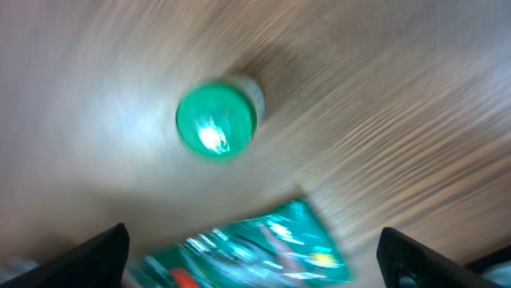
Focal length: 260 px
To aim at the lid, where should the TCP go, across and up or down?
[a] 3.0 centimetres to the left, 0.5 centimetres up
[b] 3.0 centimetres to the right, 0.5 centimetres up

[a]

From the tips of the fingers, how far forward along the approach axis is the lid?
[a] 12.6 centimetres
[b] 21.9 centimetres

[a]

